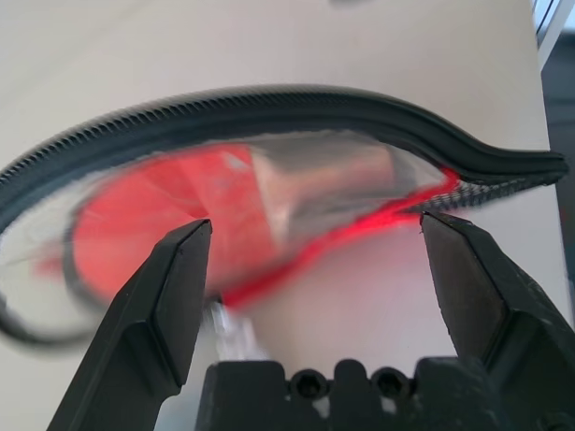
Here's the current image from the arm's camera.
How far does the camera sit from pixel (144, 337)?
Around 3.1 inches.

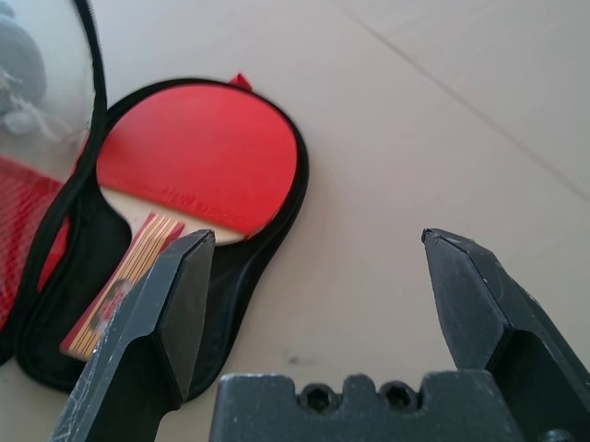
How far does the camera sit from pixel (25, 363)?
Around 8.0 inches.

